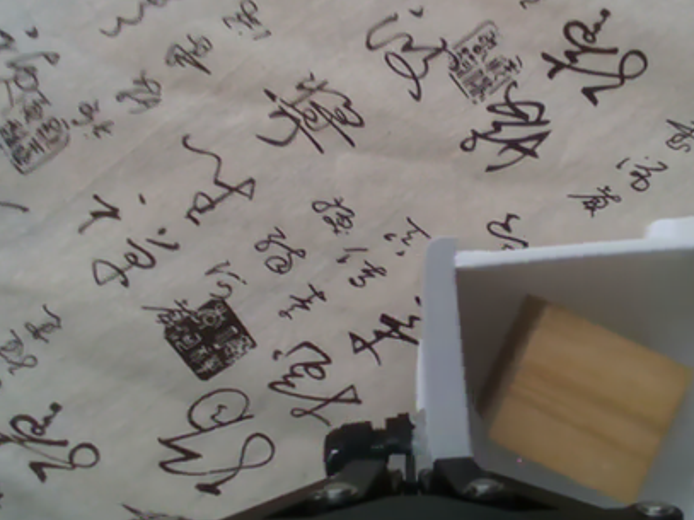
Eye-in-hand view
what depth is pixel (75, 418) at

Around 36.1 centimetres.

Estimate how far pixel (229, 69) lies from pixel (316, 420) in the physical scene.

Estimated: 16.5 centimetres.

Which object has the greater depth, pixel (231, 99) or pixel (584, 450)?

I'd go with pixel (231, 99).

Can you tell how far pixel (316, 420) is from the camera?

35.6 centimetres, roughly.

What is the Euclidean distance between pixel (219, 474) and pixel (156, 290)?

It's about 8.9 centimetres.

